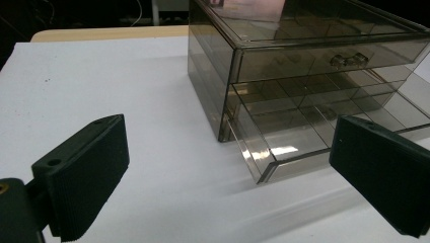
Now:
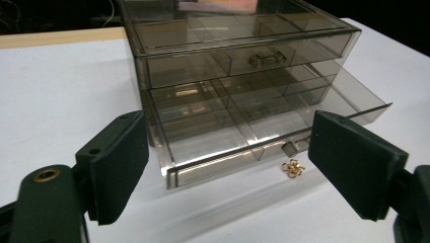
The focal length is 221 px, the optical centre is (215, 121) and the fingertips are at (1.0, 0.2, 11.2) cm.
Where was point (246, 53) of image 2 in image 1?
[330, 52]
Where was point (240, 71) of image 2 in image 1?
[318, 71]
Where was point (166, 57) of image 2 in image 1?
[262, 51]
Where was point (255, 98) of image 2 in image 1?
[325, 100]
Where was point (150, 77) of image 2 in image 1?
[240, 70]
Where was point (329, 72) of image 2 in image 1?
[395, 78]
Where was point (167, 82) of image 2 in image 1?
[254, 77]
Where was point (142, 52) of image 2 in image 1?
[242, 44]
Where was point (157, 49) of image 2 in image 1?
[253, 42]
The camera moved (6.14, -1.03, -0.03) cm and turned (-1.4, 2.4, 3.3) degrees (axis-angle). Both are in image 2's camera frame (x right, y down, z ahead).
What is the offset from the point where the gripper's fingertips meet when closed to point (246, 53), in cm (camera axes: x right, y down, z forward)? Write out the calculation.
Same point in image 1: (330, 52)
Lens distortion: small
Without the rotation = (330, 52) rotated by (1.4, -2.4, -3.3) degrees = (315, 41)
Shift in x = 315 - 246 = 69 px
Pixels from centre = 315 - 215 = 100 px
Depth = (focal length * move right - pixels from centre * move ahead) / shift = (221 * 6.14 - 100 * (-0.03)) / 69 = (1356.94 - (-3)) / 69 = 1359.94 / 69 = 19.7 cm
Right of the camera = (x - centre x) * depth / focal length = (246 - 215) * 19.7 / 221 = 2.8 cm
Down from the camera = (y - centre y) * depth / focal length = (53 - 121) * 19.7 / 221 = -6.1 cm
From the fingertips = (right, down, depth) - fingertips = (2.8, -6.1, 19.7) - (1.0, 0.2, 11.2) = (1.8, -6.3, 8.5) cm
Between the fingers? no
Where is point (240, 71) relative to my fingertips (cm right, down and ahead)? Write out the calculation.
Same point in image 1: (318, 71)
Lens distortion: small
Without the rotation = (318, 71) rotated by (1.4, -2.4, -3.3) degrees = (304, 61)
Shift in x = 304 - 240 = 64 px
Pixels from centre = 304 - 215 = 89 px
Depth = (focal length * move right - pixels from centre * move ahead) / shift = (221 * 6.14 - 89 * (-0.03)) / 64 = (1356.94 - (-2.67)) / 64 = 1359.61 / 64 = 21.2 cm
Right of the camera = (x - centre x) * depth / focal length = (240 - 215) * 21.2 / 221 = 2.4 cm
Down from the camera = (y - centre y) * depth / focal length = (71 - 121) * 21.2 / 221 = -4.8 cm
From the fingertips = (right, down, depth) - fingertips = (2.4, -4.8, 21.2) - (1.0, 0.2, 11.2) = (1.4, -5.0, 10.0) cm
Between the fingers? no
